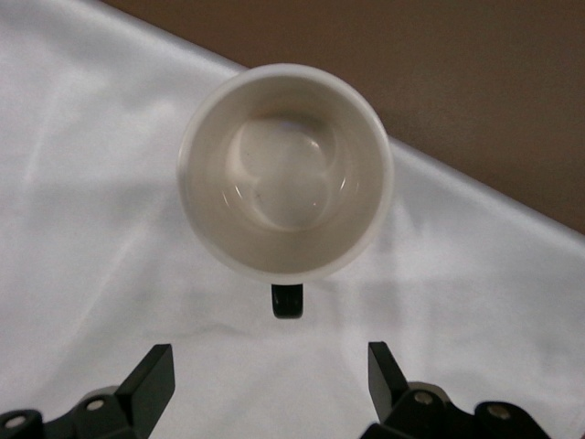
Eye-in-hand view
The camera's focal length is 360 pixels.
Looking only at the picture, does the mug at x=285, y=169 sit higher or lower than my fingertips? Higher.
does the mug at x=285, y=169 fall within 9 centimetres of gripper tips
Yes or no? No.
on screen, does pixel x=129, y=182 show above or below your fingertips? Above.
